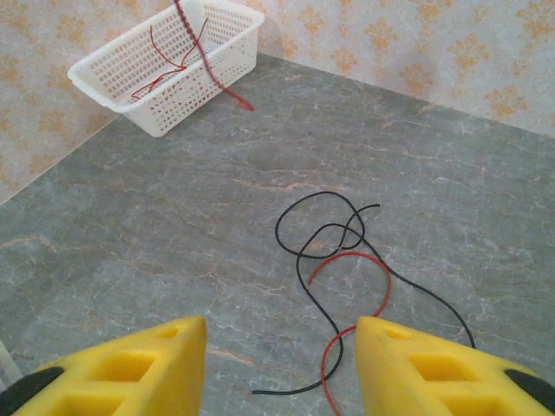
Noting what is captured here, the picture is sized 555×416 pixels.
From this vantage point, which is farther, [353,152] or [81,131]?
[81,131]

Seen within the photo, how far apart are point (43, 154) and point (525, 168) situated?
0.891m

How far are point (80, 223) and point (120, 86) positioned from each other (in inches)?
13.53

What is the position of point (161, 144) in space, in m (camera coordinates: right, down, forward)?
(-0.228, -0.117, 0.647)

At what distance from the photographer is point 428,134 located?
0.544m

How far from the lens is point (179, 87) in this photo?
593 millimetres

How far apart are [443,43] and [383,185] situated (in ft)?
0.768

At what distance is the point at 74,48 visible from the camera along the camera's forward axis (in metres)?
0.679

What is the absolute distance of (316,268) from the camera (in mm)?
439

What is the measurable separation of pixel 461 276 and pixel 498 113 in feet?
0.949

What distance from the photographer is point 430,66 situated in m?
0.546

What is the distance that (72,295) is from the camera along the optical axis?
48.4cm

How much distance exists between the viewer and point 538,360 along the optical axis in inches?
13.44

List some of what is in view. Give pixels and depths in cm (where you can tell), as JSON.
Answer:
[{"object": "cables", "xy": [334, 251]}, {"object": "grey marbled table", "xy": [130, 234], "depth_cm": 53.1}]

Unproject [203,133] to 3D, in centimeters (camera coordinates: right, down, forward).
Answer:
(-14.8, -13.7, 64.4)

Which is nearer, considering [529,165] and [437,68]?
[529,165]

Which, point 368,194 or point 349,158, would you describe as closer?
point 368,194

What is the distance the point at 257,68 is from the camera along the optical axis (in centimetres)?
74.1
